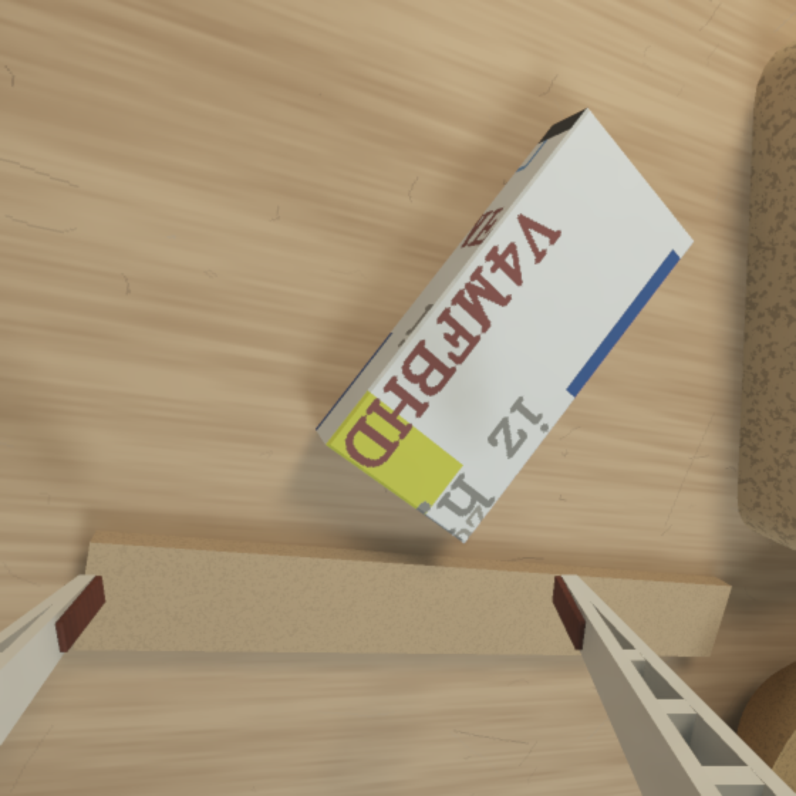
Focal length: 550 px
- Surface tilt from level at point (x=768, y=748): 63 degrees
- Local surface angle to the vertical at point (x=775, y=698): 44 degrees
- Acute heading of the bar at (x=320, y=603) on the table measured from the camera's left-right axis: 13 degrees
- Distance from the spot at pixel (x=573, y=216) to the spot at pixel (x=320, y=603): 127 mm
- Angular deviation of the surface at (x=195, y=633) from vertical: 90 degrees
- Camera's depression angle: 69 degrees
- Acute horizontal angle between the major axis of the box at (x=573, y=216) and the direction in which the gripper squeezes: 51 degrees
